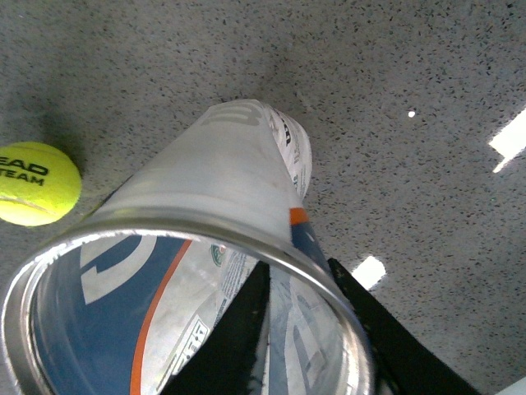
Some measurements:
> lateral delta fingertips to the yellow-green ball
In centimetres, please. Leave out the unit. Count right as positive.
-17.3
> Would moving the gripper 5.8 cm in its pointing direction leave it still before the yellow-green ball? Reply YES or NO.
YES
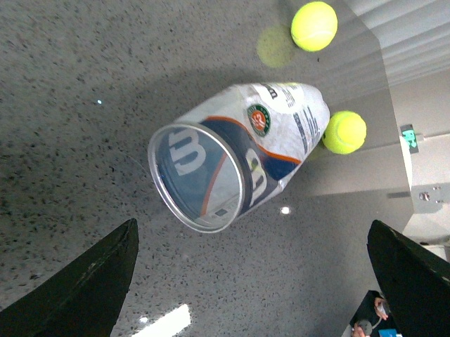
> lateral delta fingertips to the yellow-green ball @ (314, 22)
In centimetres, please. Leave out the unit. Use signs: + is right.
+11.9
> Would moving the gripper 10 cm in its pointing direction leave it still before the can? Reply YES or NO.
NO
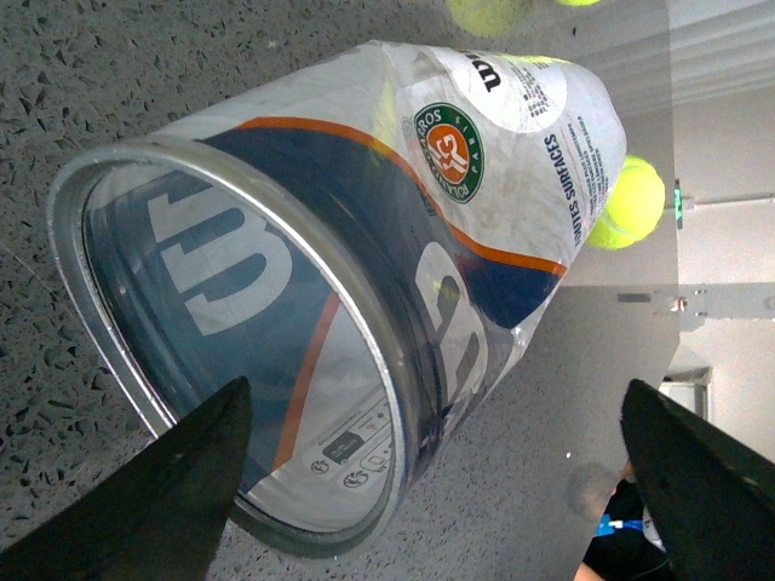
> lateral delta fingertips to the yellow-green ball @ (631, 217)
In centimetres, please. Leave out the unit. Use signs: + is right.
+15.9
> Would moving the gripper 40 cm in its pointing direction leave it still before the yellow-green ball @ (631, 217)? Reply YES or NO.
NO
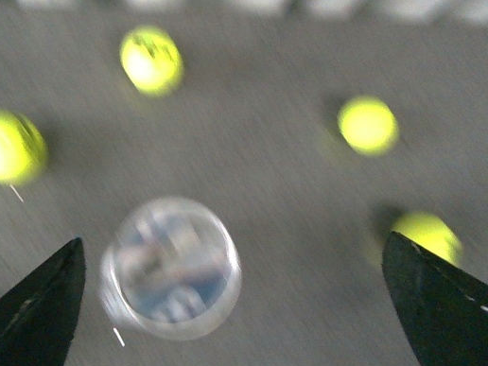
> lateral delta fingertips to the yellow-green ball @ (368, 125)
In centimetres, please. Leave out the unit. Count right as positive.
+21.5
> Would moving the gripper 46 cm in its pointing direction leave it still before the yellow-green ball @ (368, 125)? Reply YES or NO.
NO
